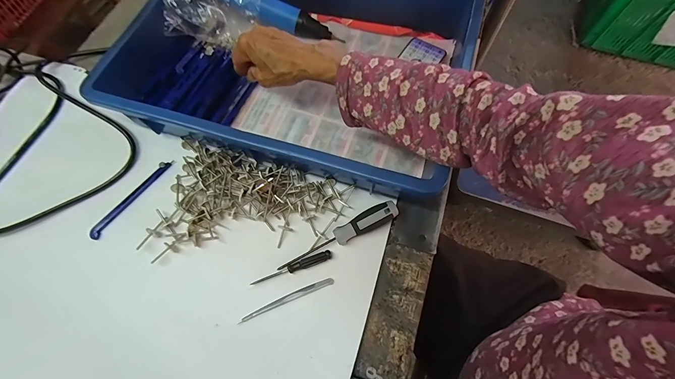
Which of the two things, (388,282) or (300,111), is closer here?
(388,282)

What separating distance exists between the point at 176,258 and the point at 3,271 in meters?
0.21

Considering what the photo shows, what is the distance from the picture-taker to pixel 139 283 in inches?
13.56

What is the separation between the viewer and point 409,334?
315 mm

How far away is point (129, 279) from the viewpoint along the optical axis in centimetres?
34.9

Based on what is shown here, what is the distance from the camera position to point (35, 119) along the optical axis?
1.490 ft

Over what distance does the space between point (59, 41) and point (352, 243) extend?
70.23 inches

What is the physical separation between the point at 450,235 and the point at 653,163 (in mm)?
922

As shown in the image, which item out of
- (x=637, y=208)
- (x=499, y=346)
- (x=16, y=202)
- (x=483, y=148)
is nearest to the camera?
(x=637, y=208)

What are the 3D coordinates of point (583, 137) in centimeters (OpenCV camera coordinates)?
(15.6, -3.3, 19.3)

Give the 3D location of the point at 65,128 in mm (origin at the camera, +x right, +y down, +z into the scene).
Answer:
(-368, -83, 414)

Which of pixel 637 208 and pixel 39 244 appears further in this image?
pixel 39 244

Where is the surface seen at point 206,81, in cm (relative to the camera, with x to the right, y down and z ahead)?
(-17.2, -14.1, 40.0)

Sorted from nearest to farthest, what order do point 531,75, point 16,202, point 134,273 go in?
point 134,273 → point 16,202 → point 531,75

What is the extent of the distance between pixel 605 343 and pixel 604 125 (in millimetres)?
127

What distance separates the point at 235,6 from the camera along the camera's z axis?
42.6 centimetres

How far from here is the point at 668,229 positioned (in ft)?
0.49

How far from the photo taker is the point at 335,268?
34.0cm

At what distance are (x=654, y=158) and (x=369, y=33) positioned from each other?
388 millimetres

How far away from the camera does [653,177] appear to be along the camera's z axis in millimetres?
158

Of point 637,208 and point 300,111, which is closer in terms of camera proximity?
point 637,208

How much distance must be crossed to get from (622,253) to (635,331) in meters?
0.04

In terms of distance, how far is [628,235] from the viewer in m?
0.17
